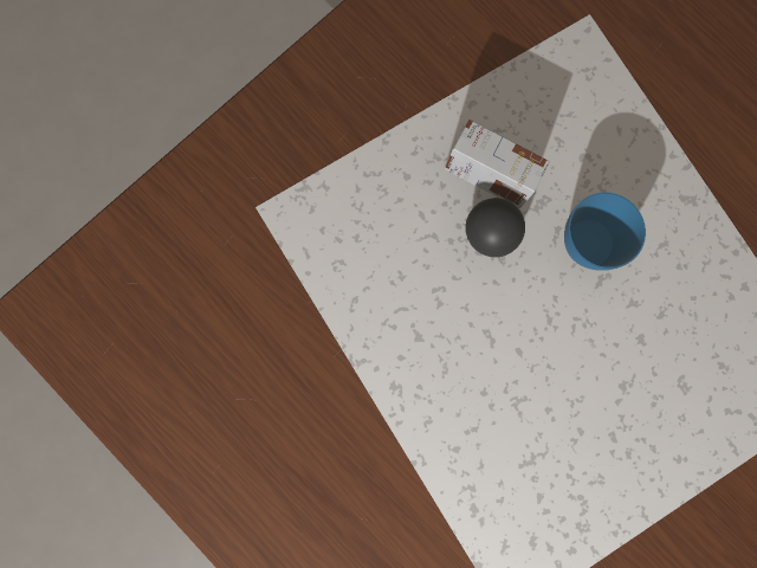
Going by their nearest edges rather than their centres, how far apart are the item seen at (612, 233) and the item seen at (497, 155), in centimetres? 4.0 centimeters
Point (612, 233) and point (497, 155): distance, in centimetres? 15.0 centimeters
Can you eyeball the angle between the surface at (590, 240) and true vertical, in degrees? 90 degrees
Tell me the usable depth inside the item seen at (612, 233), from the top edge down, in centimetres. 5.5 centimeters
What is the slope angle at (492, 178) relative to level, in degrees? 90 degrees
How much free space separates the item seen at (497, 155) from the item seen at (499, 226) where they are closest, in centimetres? 0.9 centimeters
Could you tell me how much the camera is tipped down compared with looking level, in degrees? 80 degrees
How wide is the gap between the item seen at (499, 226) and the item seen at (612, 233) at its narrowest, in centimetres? 3.7 centimeters
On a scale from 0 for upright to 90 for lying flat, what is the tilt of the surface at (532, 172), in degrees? 90 degrees
